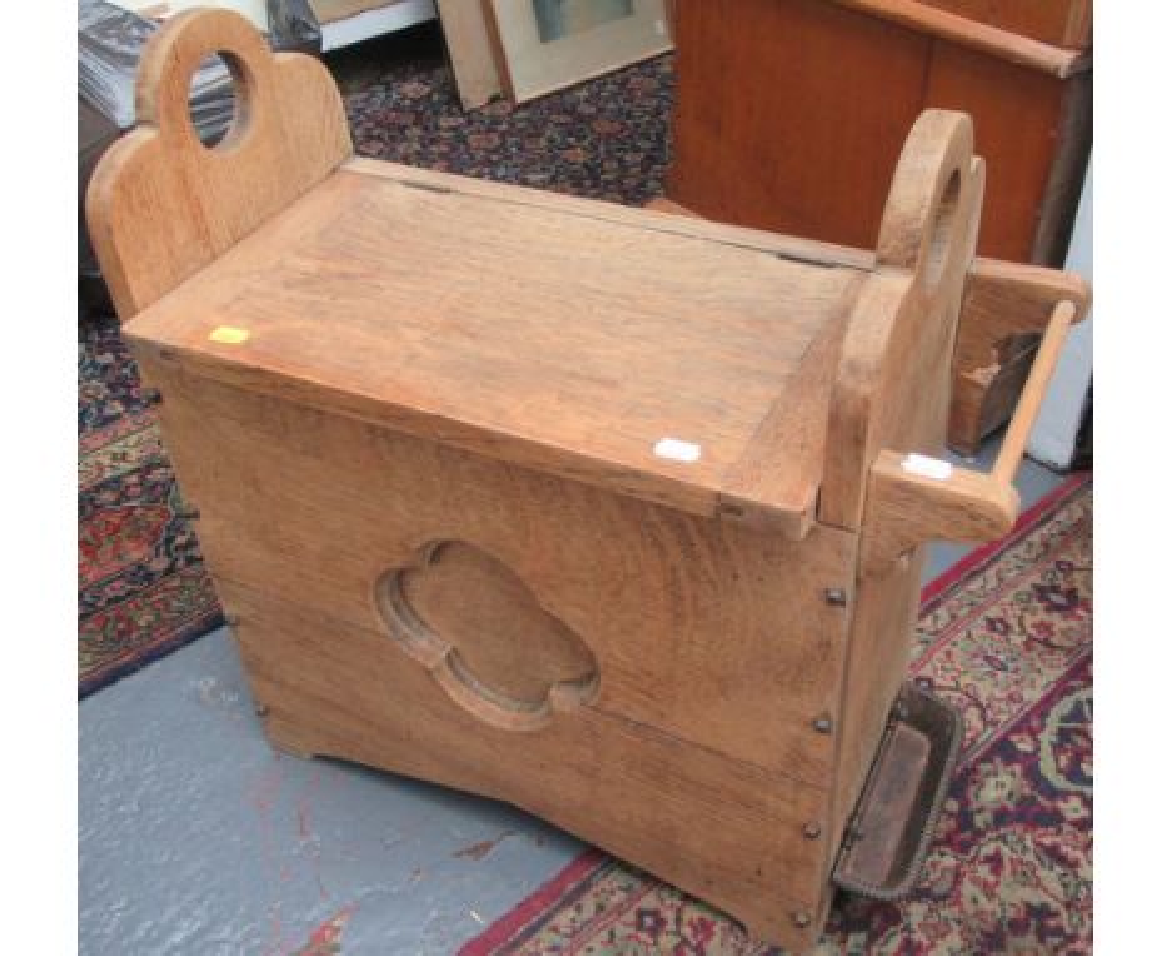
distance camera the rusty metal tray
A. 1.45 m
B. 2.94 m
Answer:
A. 1.45 m
